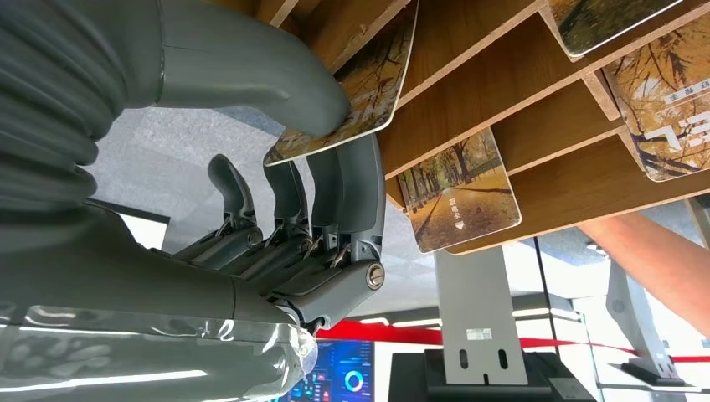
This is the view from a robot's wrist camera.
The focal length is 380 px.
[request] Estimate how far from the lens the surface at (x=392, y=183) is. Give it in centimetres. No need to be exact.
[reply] That's 15 centimetres.
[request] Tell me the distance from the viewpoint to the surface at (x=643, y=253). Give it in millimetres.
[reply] Roughly 286 millimetres.
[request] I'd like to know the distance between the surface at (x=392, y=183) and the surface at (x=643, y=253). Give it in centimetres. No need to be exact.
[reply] That's roughly 25 centimetres.
